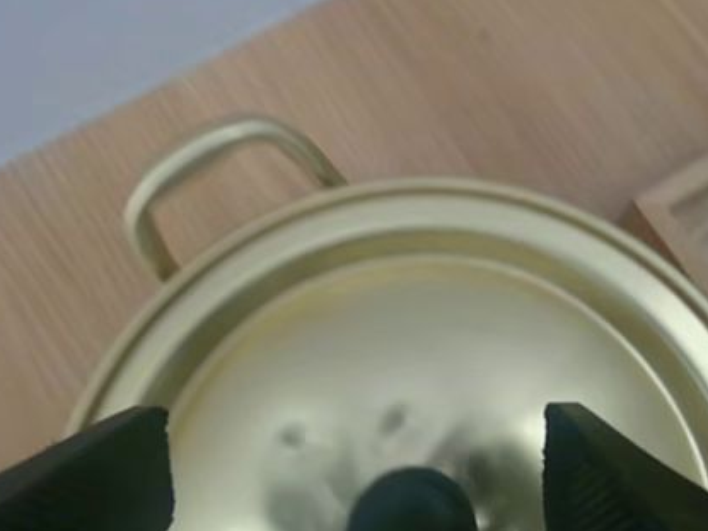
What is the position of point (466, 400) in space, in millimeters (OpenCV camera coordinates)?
(27, 32, 154)

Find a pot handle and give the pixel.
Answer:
[226,135]

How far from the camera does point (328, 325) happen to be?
0.169 m

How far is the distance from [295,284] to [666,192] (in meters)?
0.127

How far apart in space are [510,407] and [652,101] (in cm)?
15.6

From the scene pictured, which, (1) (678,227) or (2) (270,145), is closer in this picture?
(1) (678,227)

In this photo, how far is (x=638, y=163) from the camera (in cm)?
23.9

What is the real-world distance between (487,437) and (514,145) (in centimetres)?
13.5

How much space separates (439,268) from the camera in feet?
0.552

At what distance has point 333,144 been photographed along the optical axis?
0.862 feet

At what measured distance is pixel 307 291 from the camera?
0.173 meters

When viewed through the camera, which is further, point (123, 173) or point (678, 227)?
point (123, 173)

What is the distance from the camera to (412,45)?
0.271 metres

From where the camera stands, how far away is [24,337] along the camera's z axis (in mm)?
259

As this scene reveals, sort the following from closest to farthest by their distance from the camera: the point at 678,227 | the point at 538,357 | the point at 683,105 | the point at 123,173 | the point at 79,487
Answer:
the point at 79,487 → the point at 538,357 → the point at 678,227 → the point at 683,105 → the point at 123,173

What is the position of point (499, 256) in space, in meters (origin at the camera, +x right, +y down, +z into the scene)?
(0.037, -0.002, 0.165)

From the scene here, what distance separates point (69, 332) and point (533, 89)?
0.199 metres

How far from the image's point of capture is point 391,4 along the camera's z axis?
0.278 metres
